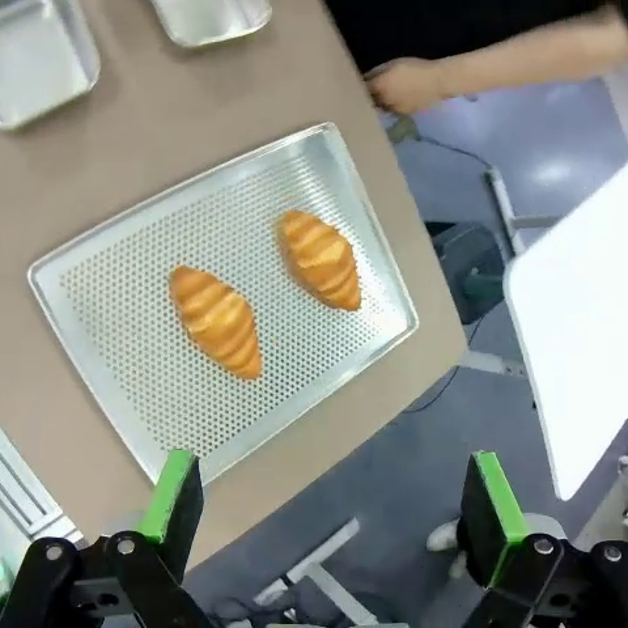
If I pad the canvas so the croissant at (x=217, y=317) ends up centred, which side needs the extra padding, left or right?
Left.
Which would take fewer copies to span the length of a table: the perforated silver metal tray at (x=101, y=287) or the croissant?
The perforated silver metal tray.
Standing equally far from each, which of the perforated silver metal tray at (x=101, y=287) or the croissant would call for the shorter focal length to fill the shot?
The perforated silver metal tray.
